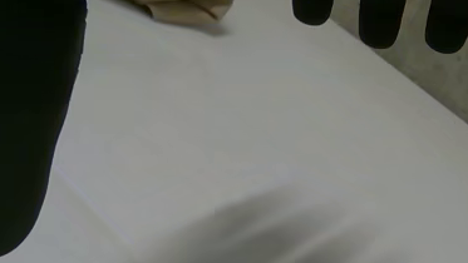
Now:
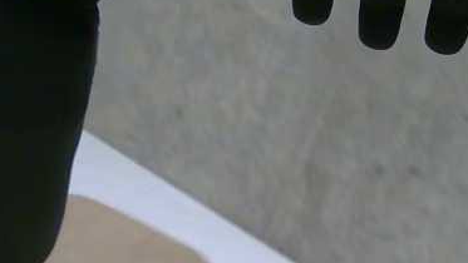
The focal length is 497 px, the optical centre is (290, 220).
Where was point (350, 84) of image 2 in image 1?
out of view
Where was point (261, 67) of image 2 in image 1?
out of view
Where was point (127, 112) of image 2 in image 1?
out of view
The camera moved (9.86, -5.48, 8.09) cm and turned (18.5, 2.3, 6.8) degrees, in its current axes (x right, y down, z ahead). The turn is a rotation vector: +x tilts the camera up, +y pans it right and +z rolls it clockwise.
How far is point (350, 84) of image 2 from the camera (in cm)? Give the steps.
Same point in image 1: out of view, so can't triangulate
Estimated depth ≈ 57.5 cm
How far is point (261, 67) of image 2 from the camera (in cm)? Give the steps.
Same point in image 1: out of view, so can't triangulate
Estimated depth ≈ 62.8 cm
